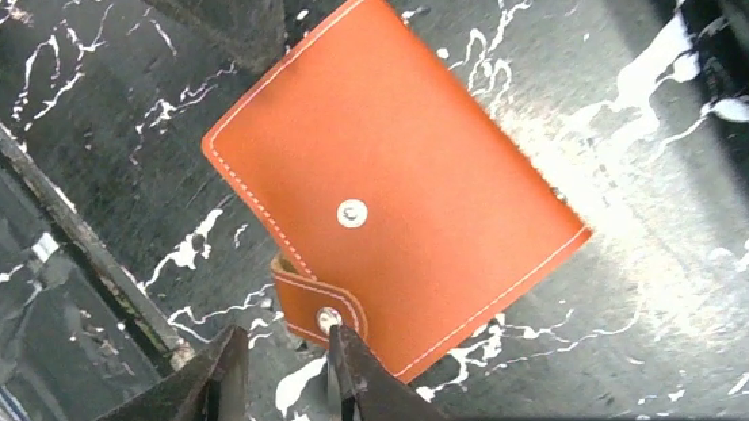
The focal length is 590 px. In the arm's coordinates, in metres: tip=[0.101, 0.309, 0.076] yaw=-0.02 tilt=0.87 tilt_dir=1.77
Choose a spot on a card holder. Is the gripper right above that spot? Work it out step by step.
Card holder: at (416, 218)
Spot straight below the gripper: (335, 312)
Offset right in the image ≈ 0.030 m
Offset up in the image ≈ 0.032 m
Image right, in the arm's axes = (cos(yaw), sin(yaw)) = (cos(-0.02), sin(-0.02)) = (1.000, -0.020)
Image up, in the arm's axes = (-sin(yaw), cos(yaw)) = (0.020, 1.000)
Move = offset right × image right + offset up × image up = 0.030 × (1.000, -0.020) + 0.032 × (0.020, 1.000) = (0.031, 0.031) m
New position = tip + move = (0.101, 0.309) + (0.031, 0.031) = (0.132, 0.340) m
Length of the move = √(0.031² + 0.031²) = 0.044 m
Lined up (within 0.02 m)? 0.044 ≥ 0.02, so no
